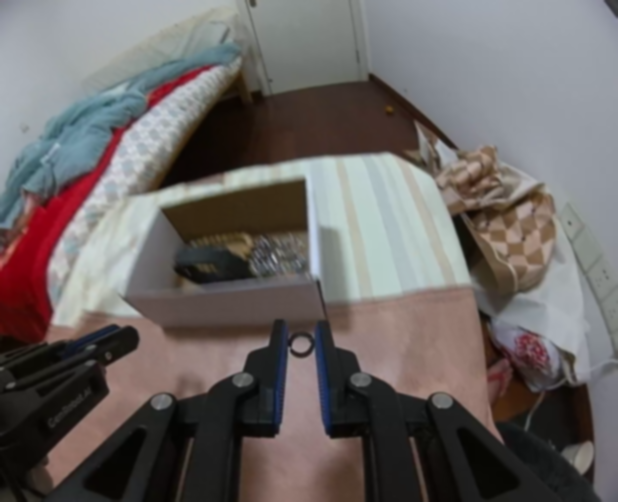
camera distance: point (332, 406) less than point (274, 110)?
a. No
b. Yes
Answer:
b
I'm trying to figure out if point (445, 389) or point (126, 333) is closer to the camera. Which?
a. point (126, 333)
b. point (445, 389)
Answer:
a
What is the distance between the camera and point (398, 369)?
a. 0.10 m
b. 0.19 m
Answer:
b
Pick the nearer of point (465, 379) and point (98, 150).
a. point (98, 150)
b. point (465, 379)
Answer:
b
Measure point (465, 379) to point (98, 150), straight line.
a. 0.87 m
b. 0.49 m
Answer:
a
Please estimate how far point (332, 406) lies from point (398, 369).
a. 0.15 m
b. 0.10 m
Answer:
a
